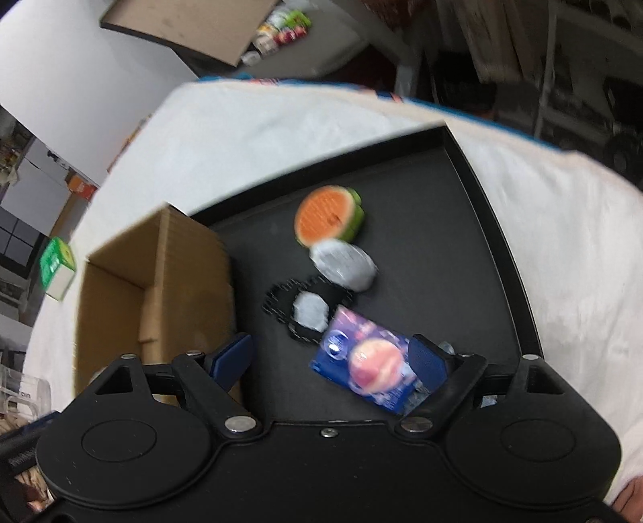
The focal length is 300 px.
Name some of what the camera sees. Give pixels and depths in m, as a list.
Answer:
- cardboard box [121, 282]: 0.293 m
- tray [442, 241]: 0.230 m
- blue pack [370, 362]: 0.192 m

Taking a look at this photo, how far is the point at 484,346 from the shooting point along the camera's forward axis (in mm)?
189

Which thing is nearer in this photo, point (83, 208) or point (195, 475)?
point (195, 475)

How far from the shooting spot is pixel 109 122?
3.598 feet

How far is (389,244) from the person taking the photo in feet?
0.80

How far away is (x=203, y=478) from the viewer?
1.54 inches

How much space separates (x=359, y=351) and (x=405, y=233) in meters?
0.11

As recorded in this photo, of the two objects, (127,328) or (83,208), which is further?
(83,208)

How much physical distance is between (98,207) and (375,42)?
70.8 cm

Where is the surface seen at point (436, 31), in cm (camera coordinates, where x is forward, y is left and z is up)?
(55.8, -27.6, 60.4)

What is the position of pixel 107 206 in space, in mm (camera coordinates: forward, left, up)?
(517, 488, 131)

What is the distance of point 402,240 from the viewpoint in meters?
0.24

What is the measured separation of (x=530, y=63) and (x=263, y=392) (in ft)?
2.20

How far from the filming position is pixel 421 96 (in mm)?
617

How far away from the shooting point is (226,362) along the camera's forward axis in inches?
3.94

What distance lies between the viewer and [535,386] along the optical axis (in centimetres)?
7.1

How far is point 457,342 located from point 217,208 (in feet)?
0.88

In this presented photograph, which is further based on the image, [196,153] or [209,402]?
[196,153]
